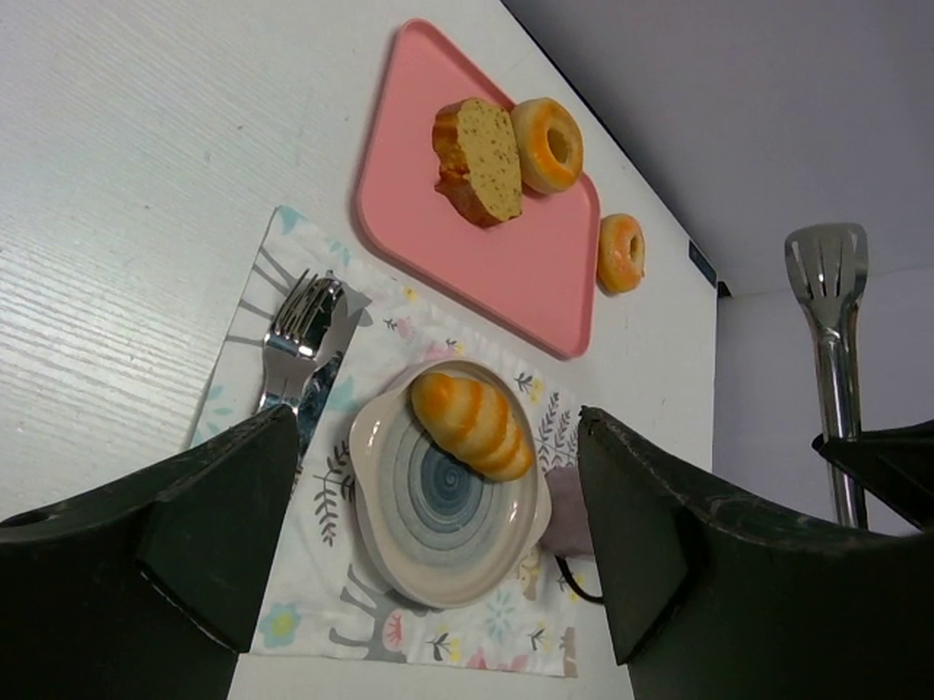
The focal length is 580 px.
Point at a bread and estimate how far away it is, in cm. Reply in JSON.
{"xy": [472, 134], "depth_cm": 49.0}
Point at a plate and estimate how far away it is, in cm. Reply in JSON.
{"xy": [445, 531], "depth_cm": 43.5}
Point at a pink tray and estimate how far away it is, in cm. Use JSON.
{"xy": [523, 270], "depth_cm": 55.8}
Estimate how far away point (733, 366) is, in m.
0.94
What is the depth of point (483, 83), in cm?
54.0
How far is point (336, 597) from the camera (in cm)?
36.9
